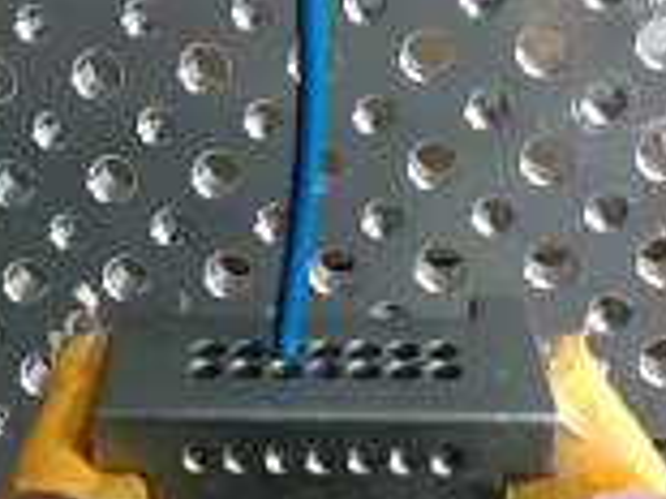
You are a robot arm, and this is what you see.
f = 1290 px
Of the black connector at column 328, row 397 and the surface at column 350, row 234, the one in front from the camera's view is the black connector at column 328, row 397.
Of the pair the surface at column 290, row 346 and the surface at column 453, row 40, the one farther out is the surface at column 453, row 40.
The range from the camera to the surface at column 547, row 264 is 24.2 centimetres.
In the real scene, the surface at column 290, row 346 and the black connector at column 328, row 397 are separated by 0.8 centimetres, point to point.
The z-distance from the camera to the surface at column 49, row 122 is 23.9 centimetres.
The range from the camera to the surface at column 186, row 234 is 24.2 centimetres.
